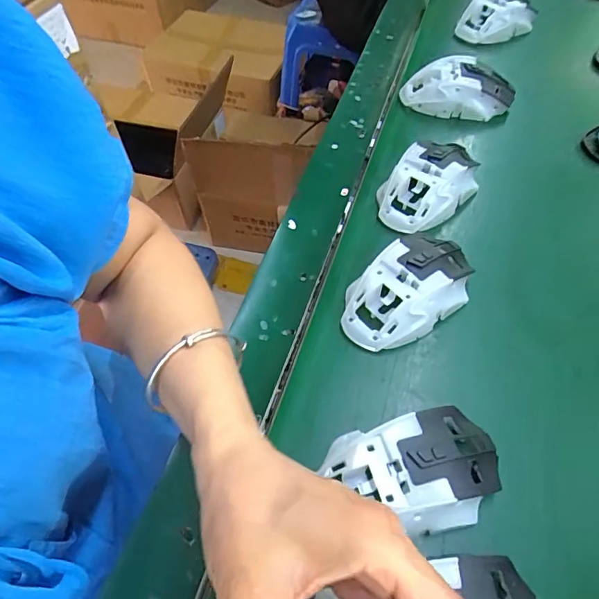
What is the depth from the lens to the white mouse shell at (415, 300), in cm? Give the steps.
Edges: (346, 337), (460, 248)
True size across the view ≈ 11.0 cm
Size in the image = √((460 - 346)² + (337 - 248)²) = 145 px
Focal length ≈ 450 px
Distance = focal length × true size / size in the image = 450 × 11.0 / 145 = 34.1 cm
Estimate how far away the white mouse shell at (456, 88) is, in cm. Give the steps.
Edges: (399, 90), (514, 99)
True size across the view ≈ 12.4 cm
Size in the image = √((514 - 399)² + (99 - 90)²) = 115 px
Distance = focal length × true size / size in the image = 450 × 12.4 / 115 = 48.5 cm
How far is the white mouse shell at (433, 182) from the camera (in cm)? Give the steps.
Edges: (377, 190), (478, 189)
True size across the view ≈ 9.1 cm
Size in the image = √((478 - 377)² + (190 - 189)²) = 101 px
Distance = focal length × true size / size in the image = 450 × 9.1 / 101 = 40.5 cm
